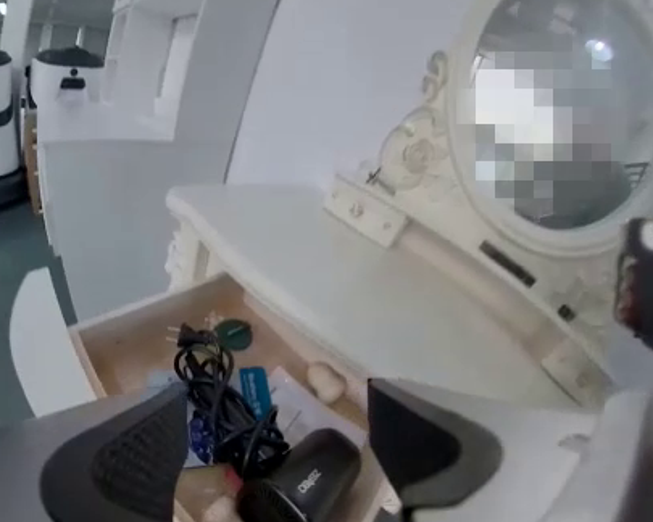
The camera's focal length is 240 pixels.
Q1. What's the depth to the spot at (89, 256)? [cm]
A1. 54.1 centimeters

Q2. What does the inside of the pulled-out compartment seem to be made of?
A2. It seems to be made of light-coloured wood.

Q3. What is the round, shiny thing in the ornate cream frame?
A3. It is a mirror, with part of its reflection pixelated.

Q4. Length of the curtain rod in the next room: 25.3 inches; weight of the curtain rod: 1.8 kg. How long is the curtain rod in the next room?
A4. 25.3 inches

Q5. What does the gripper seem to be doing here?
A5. Reaching into or handling items in a vanity drawer.

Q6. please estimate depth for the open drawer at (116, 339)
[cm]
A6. 20.0 centimeters

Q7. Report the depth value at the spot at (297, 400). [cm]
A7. 29.7 centimeters

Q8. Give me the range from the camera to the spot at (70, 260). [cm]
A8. 48.8 centimeters

